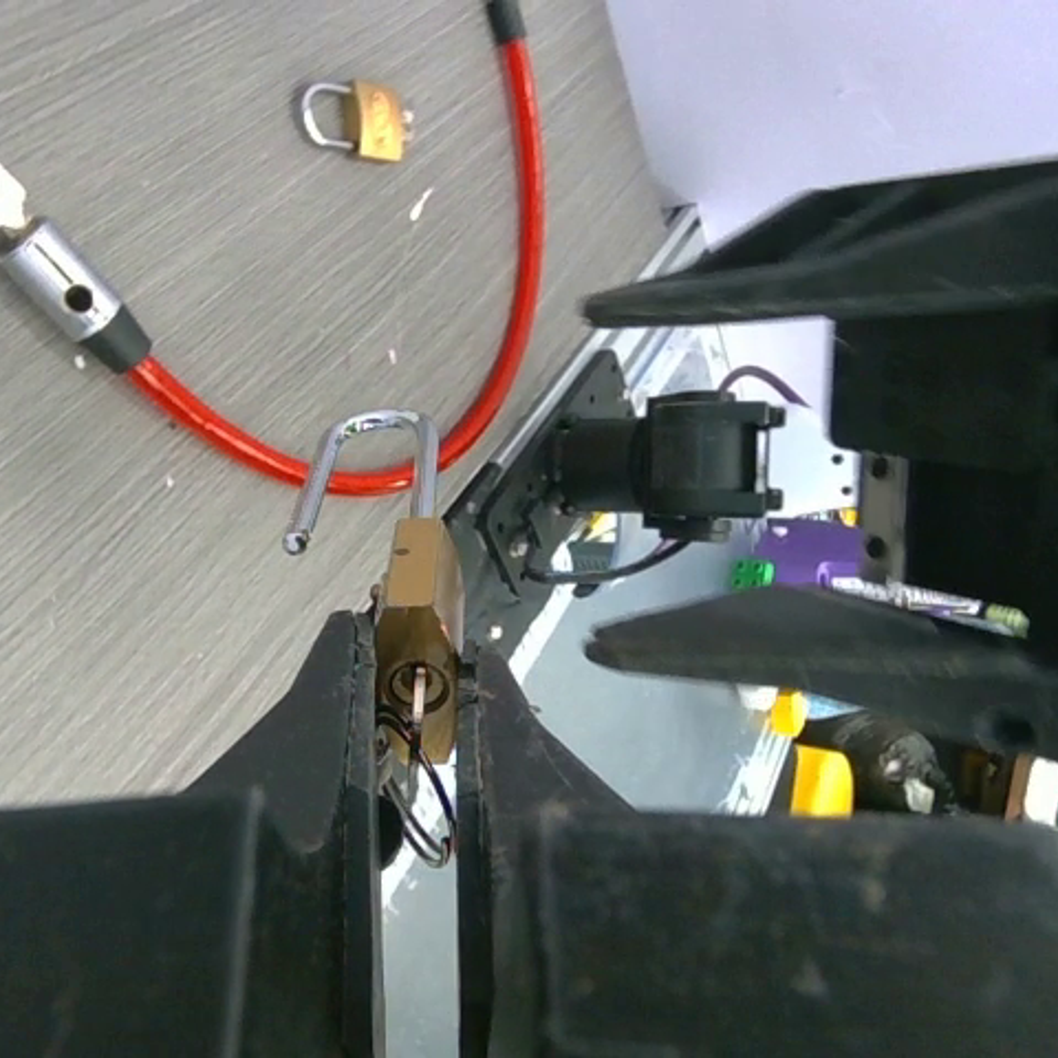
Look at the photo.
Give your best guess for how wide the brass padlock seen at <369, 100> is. 34 millimetres
